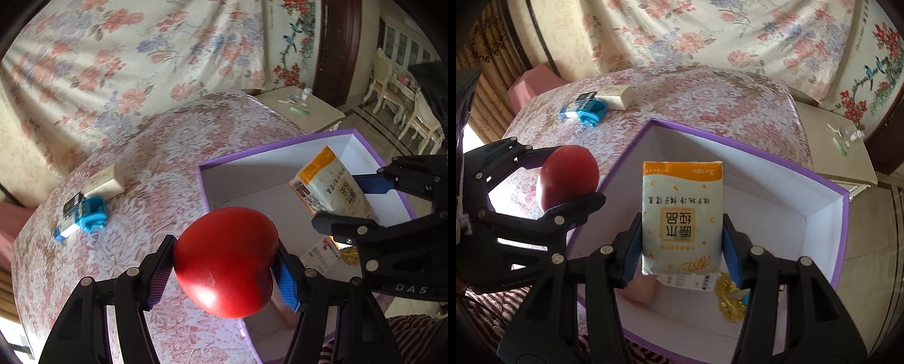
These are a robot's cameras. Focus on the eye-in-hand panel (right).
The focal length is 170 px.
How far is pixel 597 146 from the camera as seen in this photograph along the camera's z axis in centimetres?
36.4

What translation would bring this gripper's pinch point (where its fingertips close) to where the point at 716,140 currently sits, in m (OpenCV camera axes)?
(0.039, -0.078, 0.075)

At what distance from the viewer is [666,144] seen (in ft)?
0.856

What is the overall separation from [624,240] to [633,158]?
147 millimetres

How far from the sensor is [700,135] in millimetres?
209

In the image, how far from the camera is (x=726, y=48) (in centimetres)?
57.8

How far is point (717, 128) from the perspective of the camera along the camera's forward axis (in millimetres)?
355

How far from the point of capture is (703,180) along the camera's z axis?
0.334 ft

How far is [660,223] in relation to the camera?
0.097 m

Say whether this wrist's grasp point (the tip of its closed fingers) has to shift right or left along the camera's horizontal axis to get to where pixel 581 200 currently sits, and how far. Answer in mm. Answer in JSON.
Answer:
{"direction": "left", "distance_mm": 75}

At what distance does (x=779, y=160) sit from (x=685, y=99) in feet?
1.028

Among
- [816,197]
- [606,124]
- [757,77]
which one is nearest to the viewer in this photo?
[816,197]

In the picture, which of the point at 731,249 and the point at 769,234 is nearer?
the point at 731,249

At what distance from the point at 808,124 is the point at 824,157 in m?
0.193

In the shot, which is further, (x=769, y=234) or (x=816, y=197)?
(x=769, y=234)

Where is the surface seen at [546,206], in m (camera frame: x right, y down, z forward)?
(-0.105, 0.025, 0.100)

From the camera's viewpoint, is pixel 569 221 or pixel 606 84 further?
pixel 606 84

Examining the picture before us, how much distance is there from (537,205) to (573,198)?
0.341 m

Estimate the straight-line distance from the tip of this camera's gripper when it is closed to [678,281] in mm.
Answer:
103

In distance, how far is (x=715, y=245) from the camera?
95 millimetres

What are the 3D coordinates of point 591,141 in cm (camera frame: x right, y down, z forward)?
(-22.4, -7.9, 37.5)

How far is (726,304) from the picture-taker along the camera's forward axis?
0.186m

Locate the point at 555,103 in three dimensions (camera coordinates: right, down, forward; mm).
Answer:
(-535, -297, 530)

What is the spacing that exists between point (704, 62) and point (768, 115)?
0.483 metres

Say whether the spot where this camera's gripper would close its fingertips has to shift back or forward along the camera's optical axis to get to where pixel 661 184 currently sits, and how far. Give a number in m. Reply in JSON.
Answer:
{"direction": "back", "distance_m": 0.027}

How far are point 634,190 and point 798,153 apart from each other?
33.5 cm

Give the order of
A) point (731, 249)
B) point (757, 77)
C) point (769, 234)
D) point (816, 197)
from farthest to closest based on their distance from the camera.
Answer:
point (757, 77) → point (769, 234) → point (816, 197) → point (731, 249)
